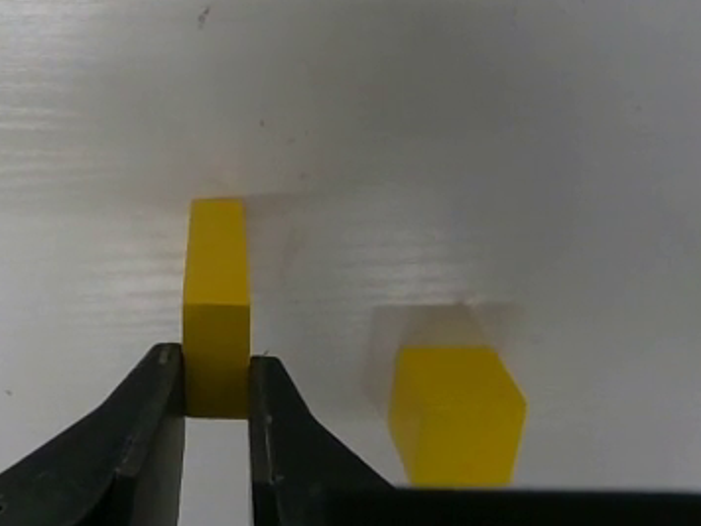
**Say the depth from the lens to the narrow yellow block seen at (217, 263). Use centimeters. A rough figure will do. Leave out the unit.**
15

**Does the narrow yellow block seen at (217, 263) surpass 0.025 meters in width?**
no

